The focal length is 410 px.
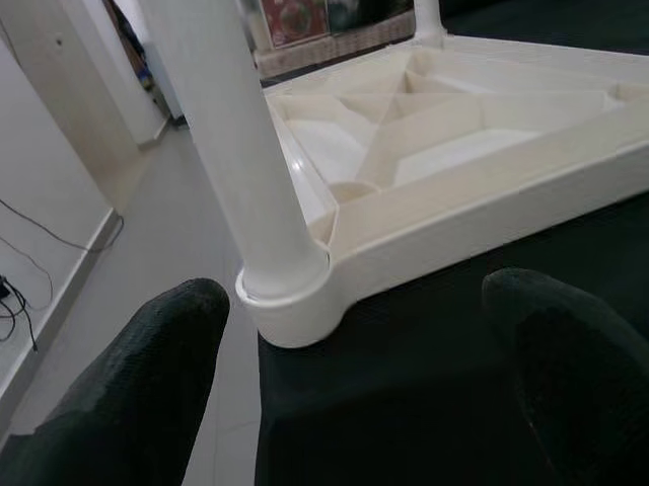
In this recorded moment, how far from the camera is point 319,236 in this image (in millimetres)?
233

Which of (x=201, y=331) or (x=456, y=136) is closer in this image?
(x=201, y=331)

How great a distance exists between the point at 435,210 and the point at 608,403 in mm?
163

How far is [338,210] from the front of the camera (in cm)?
24.3

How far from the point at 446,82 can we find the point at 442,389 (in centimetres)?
39.6

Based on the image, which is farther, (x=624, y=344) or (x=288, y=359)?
(x=288, y=359)

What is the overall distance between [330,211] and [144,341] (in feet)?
0.608

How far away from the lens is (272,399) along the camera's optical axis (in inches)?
7.74

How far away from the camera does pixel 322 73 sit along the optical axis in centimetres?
63.4

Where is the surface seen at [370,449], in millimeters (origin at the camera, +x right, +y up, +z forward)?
(18, -98, 194)

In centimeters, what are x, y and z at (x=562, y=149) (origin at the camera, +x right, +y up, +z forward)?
(13.3, 5.4, 23.8)

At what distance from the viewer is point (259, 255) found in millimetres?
189

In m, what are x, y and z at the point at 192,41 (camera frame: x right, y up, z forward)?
(-0.050, 0.072, 0.145)

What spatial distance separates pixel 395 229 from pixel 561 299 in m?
0.142

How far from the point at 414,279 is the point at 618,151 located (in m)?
0.132

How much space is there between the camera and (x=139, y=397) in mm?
63

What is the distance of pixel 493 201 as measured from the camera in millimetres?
217

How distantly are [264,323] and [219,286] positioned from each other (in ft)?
0.346

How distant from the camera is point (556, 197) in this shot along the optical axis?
22.3cm

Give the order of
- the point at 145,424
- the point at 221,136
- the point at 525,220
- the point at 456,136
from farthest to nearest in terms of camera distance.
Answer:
the point at 456,136 > the point at 525,220 > the point at 221,136 > the point at 145,424

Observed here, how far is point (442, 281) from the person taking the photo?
22.2cm

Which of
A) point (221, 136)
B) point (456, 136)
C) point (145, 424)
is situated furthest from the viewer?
point (456, 136)

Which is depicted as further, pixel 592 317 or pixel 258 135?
pixel 258 135
